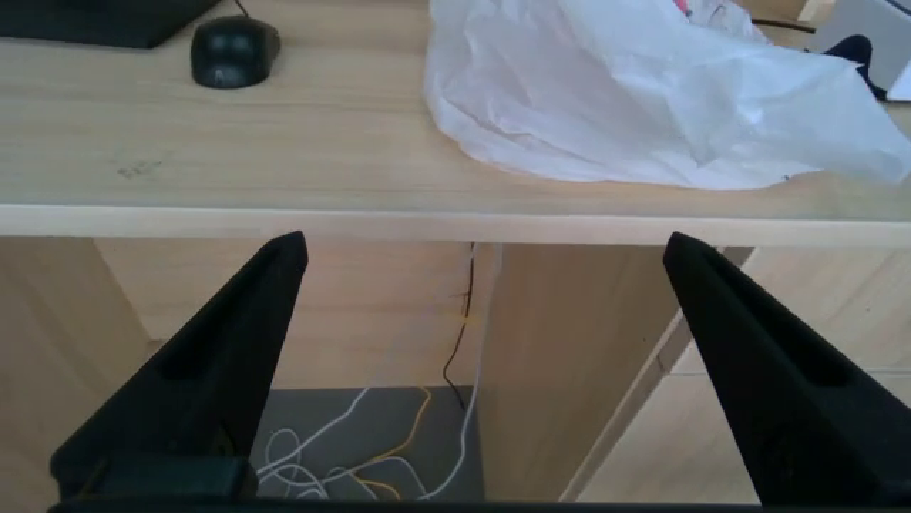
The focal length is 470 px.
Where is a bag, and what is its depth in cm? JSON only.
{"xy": [587, 90], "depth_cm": 24.5}
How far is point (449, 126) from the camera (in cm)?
28.6
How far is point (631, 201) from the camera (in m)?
0.250
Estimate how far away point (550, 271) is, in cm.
63.2
